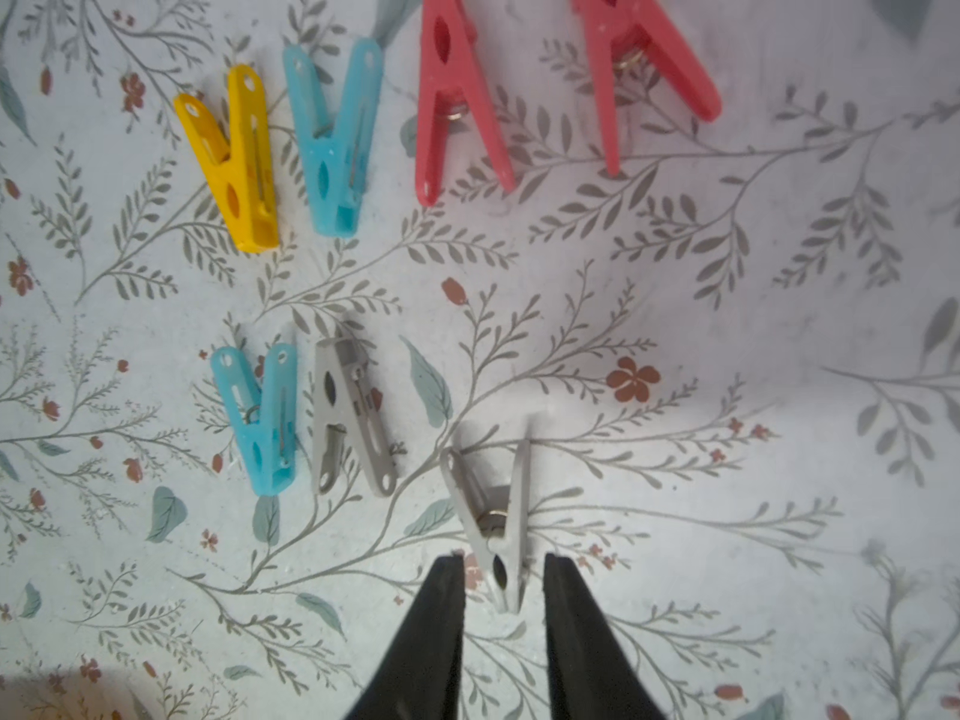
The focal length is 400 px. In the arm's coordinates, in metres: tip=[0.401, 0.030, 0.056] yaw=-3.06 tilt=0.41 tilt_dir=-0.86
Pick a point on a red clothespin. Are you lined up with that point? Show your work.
Red clothespin: at (453, 86)
Going straight down, the gripper lands at: (538, 490)
Gap right in the picture ≈ -0.024 m
Gap up in the picture ≈ 0.118 m
Picture right, in the arm's axes = (cos(yaw), sin(yaw)) = (cos(-3.06), sin(-3.06)) = (-0.997, -0.082)
Picture up, in the arm's axes = (-sin(yaw), cos(yaw)) = (0.082, -0.997)
Move = gap right * picture right + gap up * picture up = -0.024 * (-0.997, -0.082) + 0.118 * (0.082, -0.997) = (0.034, -0.116) m
Target = tip + move = (0.401, 0.030) + (0.034, -0.116) = (0.435, -0.086) m
Length of the move = sqrt(0.034^2 + (-0.116)^2) = 0.121 m
Lined up (within 0.02 m)? 0.121 >= 0.02, so no
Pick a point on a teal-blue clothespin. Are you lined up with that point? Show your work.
Teal-blue clothespin: at (336, 156)
Going straight down, the gripper lands at: (538, 490)
Gap right in the picture ≈ -0.064 m
Gap up in the picture ≈ 0.104 m
Picture right, in the arm's axes = (cos(yaw), sin(yaw)) = (cos(-3.06), sin(-3.06)) = (-0.997, -0.082)
Picture up, in the arm's axes = (-sin(yaw), cos(yaw)) = (0.082, -0.997)
Move = gap right * picture right + gap up * picture up = -0.064 * (-0.997, -0.082) + 0.104 * (0.082, -0.997) = (0.072, -0.098) m
Target = tip + move = (0.401, 0.030) + (0.072, -0.098) = (0.473, -0.068) m
Length of the move = sqrt(0.072^2 + (-0.098)^2) = 0.122 m
Lined up (within 0.02 m)? 0.122 >= 0.02, so no
